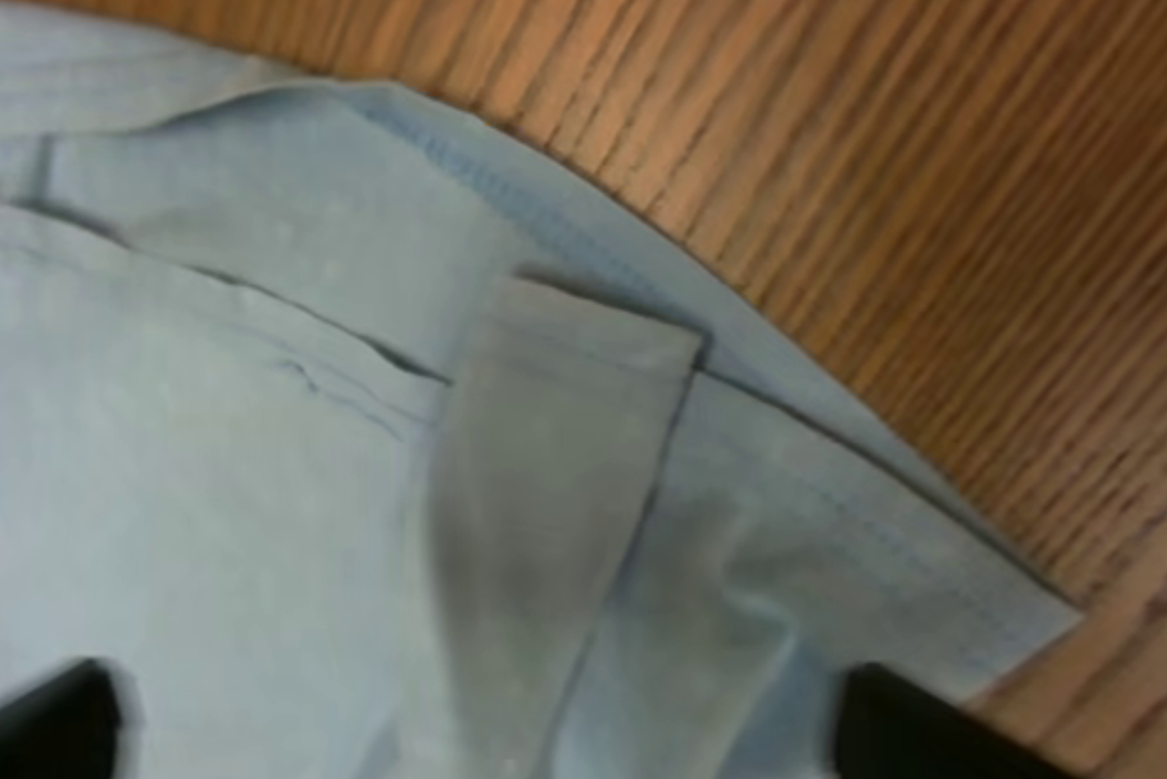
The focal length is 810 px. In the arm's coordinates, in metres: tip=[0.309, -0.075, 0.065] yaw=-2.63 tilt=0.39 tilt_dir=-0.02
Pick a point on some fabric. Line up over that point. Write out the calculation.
Fabric: pixel (124, 426)
Where the gripper would land: (600, 503)
Gap right in the picture: about -0.122 m
Gap up in the picture: about 0.004 m
Picture right, in the arm's axes = (cos(yaw), sin(yaw)) = (cos(-2.63), sin(-2.63)) = (-0.872, -0.490)
Picture up, in the arm's axes = (-sin(yaw), cos(yaw)) = (0.490, -0.872)
Move = gap right * picture right + gap up * picture up = -0.122 * (-0.872, -0.490) + 0.004 * (0.490, -0.872) = (0.108, 0.056) m
Goal = tip + move = (0.309, -0.075) + (0.108, 0.056) = (0.417, -0.019) m
Length of the move = sqrt(0.108^2 + 0.056^2) = 0.122 m
Lined up before the move (within 0.02 m)? 0.122 >= 0.02, so no
